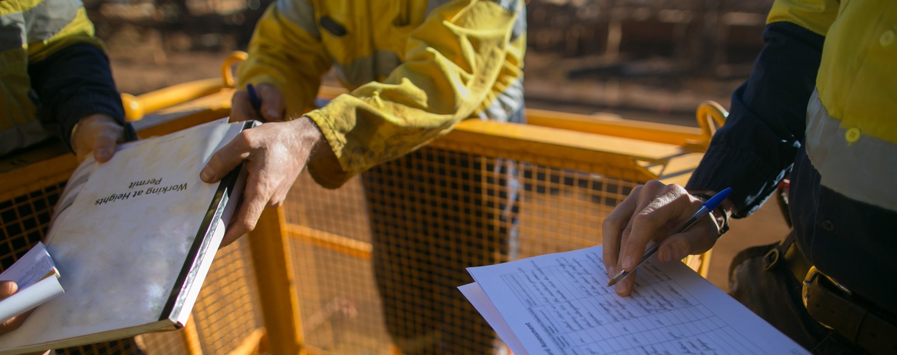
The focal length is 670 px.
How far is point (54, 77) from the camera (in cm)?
85.4
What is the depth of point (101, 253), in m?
0.597
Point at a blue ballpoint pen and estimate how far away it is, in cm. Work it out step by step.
Location: (677, 230)
Endpoints: (606, 286), (731, 188)
Size in pixels = sqrt((731 - 606)**2 + (286 - 188)**2) = 159 px
Actual size ~ 14.3 cm
Depth = focal length * actual size / size in pixels = 670 * 14.3 / 159 = 60.3 cm
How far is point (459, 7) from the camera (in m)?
0.815
